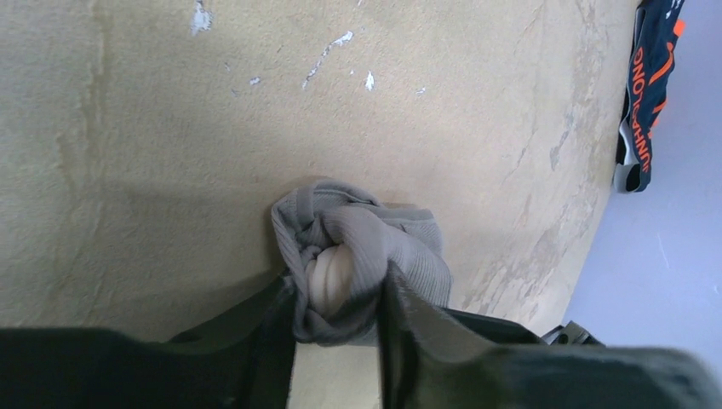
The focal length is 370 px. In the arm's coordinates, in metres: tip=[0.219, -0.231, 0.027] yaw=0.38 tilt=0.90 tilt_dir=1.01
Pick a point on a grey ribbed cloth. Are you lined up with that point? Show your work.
Grey ribbed cloth: pixel (329, 213)
Going straight down, the gripper lands at: (347, 269)
Gap right in the picture ≈ -0.004 m
Gap up in the picture ≈ 0.023 m
Picture right, in the arm's axes = (cos(yaw), sin(yaw)) = (cos(0.38), sin(0.38)) = (0.929, 0.371)
Picture up, in the arm's axes = (-sin(yaw), cos(yaw)) = (-0.371, 0.929)
Move = gap right * picture right + gap up * picture up = -0.004 * (0.929, 0.371) + 0.023 * (-0.371, 0.929) = (-0.012, 0.020) m
Goal = tip + move = (0.219, -0.231) + (-0.012, 0.020) = (0.207, -0.211) m
Length of the move = sqrt((-0.012)^2 + 0.020^2) = 0.023 m
Lined up (within 0.02 m)? 0.023 >= 0.02, so no
